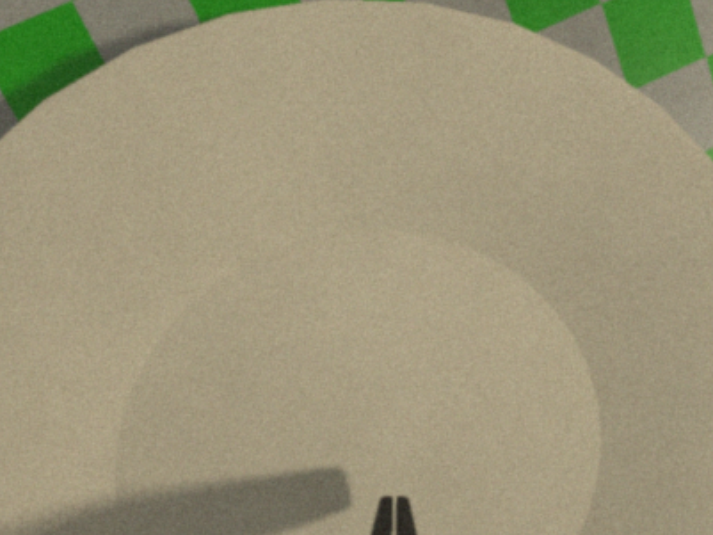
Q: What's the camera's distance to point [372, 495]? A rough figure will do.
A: Point [372, 495] lies at roughly 0.16 metres from the camera.
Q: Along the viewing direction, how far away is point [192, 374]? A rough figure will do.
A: The camera's distance to point [192, 374] comes out to 0.15 metres.
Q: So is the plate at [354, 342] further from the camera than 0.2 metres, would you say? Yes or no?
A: No
